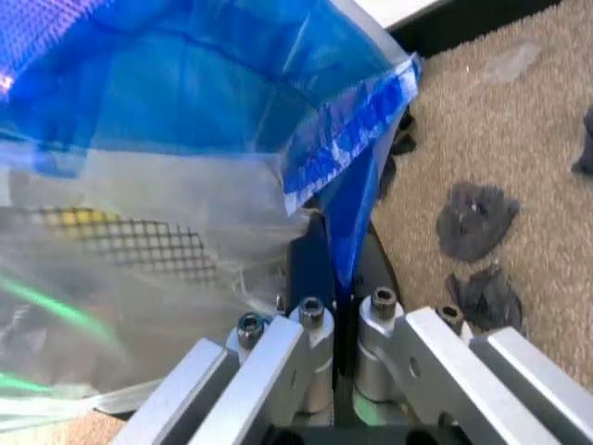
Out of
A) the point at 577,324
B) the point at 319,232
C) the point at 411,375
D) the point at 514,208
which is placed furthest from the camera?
the point at 514,208

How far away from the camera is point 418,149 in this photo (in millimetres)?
345

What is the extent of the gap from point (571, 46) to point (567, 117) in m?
0.067

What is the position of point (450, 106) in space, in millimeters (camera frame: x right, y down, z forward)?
(181, -105, 342)

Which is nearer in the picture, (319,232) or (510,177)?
(319,232)

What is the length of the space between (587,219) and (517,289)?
6.2 cm

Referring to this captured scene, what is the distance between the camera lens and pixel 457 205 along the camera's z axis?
0.289 meters

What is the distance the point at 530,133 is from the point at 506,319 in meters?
0.143

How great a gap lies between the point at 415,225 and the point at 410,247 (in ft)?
0.065

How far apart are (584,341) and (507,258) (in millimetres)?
64

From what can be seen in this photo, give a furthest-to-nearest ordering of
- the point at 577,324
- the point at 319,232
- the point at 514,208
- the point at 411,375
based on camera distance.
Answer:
the point at 514,208 → the point at 577,324 → the point at 319,232 → the point at 411,375

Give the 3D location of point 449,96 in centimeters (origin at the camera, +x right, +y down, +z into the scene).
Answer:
(18.4, -11.5, 34.8)

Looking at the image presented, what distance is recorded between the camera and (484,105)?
0.316 meters

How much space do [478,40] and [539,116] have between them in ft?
0.397

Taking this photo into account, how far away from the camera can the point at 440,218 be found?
295 millimetres

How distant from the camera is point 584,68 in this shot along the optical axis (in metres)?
0.267

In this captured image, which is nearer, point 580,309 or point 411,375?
point 411,375

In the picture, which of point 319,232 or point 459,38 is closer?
point 319,232

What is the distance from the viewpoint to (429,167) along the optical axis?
0.327 metres

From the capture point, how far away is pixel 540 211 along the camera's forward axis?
0.242 metres

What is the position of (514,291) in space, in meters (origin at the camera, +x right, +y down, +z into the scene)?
(0.168, 0.036, 0.225)

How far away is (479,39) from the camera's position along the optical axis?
35.5cm

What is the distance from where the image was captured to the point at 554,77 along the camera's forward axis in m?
0.281
